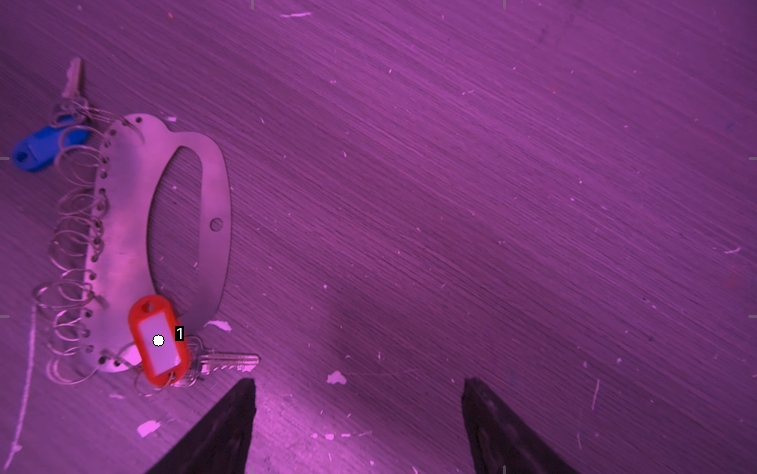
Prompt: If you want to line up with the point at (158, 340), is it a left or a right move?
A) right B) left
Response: B) left

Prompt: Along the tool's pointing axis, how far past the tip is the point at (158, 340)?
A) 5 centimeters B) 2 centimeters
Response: A) 5 centimeters

